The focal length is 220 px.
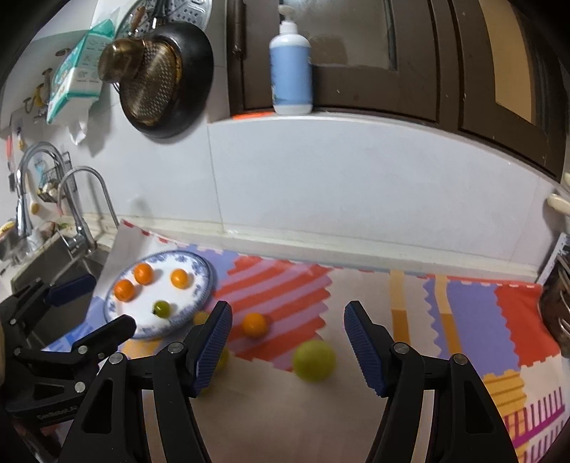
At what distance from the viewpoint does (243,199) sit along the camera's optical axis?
36.0cm

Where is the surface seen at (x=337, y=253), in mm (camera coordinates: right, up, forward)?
(79, -13, 351)

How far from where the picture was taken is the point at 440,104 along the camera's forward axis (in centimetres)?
23.5

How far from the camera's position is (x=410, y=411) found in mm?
42

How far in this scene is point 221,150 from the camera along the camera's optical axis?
31.7 centimetres

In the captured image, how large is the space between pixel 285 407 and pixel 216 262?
0.923 feet

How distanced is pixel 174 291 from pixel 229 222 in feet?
0.521

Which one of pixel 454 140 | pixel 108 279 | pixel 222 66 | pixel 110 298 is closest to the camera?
pixel 454 140

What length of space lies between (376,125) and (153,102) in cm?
33.9

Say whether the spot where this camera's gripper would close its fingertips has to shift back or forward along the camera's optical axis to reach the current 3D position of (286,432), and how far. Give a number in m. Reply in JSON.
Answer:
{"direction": "forward", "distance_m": 0.034}

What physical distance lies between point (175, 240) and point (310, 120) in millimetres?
364

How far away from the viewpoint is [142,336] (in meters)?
0.240

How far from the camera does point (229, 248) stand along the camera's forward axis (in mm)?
407

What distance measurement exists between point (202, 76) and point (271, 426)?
0.451 meters

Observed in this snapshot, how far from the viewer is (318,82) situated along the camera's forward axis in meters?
0.279

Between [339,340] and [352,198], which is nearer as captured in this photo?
[339,340]

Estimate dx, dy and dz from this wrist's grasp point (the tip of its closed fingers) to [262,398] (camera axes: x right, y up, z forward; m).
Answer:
(-0.030, -0.131, 0.068)

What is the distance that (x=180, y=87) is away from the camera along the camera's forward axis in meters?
0.228

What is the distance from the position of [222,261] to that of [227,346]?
0.579 feet

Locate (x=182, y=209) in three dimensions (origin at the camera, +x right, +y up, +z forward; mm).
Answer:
(-215, 73, 407)

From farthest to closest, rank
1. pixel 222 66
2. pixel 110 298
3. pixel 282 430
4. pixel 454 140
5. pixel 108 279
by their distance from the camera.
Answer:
pixel 108 279, pixel 110 298, pixel 222 66, pixel 454 140, pixel 282 430

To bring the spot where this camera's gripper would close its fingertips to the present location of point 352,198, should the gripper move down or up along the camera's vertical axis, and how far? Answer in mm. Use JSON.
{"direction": "up", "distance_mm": 105}

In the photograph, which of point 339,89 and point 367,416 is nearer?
point 367,416

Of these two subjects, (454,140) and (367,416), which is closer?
(367,416)

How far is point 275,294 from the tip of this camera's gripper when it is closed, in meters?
0.206

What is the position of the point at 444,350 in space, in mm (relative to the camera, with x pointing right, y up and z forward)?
(214, -144, 219)

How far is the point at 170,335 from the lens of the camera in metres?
0.259
